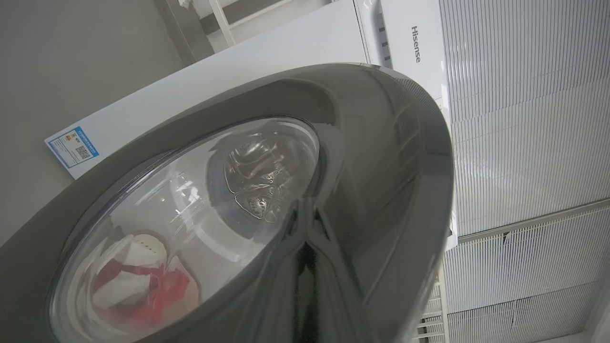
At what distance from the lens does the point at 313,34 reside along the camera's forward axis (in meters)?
0.365

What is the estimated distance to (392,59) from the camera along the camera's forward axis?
1.238 feet

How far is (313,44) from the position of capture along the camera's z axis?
372 millimetres

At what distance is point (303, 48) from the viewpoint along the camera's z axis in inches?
14.76

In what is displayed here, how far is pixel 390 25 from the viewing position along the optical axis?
36.0cm

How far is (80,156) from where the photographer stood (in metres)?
0.449

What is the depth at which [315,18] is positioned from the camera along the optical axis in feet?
1.168
